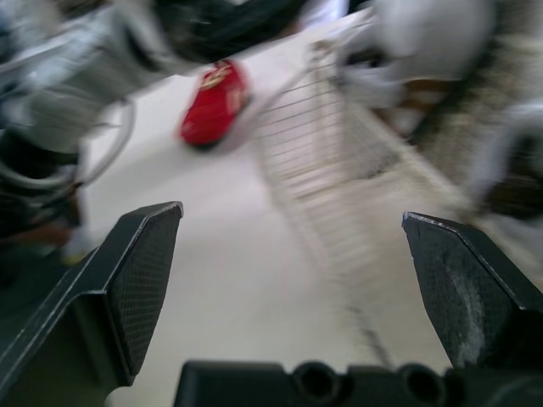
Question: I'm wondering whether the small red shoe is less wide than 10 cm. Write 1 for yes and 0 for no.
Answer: 1

